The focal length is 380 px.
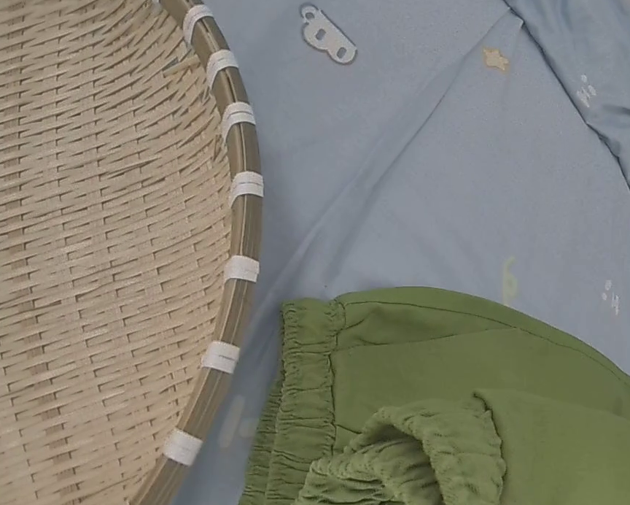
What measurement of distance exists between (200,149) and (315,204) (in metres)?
0.081

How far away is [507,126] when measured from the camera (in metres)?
0.334

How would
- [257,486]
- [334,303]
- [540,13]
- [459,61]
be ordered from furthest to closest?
[540,13] → [459,61] → [334,303] → [257,486]

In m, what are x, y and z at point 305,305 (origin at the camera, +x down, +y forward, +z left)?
(0.027, 0.200, 0.005)

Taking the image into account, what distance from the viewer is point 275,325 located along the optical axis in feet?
0.667

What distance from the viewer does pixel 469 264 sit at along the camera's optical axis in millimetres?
271

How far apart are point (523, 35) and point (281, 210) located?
0.394 metres

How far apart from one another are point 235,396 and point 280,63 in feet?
0.648

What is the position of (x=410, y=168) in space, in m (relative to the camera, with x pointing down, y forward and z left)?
(-0.061, 0.269, -0.064)

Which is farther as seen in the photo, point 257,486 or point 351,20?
point 351,20

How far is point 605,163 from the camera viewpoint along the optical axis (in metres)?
0.421

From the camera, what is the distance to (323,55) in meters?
0.262

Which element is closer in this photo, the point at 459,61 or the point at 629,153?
the point at 459,61

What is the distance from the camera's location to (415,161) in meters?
0.273

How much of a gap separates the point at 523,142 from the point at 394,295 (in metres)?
0.239

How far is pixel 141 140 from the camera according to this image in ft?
0.594

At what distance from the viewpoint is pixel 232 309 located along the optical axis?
12.3 centimetres

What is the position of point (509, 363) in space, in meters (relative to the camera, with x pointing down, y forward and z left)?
(0.080, 0.248, -0.142)

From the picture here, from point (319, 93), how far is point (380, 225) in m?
0.095

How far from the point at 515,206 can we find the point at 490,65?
15.3 cm

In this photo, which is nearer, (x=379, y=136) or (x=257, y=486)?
(x=257, y=486)

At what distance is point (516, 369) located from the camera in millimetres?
249

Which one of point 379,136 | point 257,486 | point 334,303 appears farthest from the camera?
point 379,136
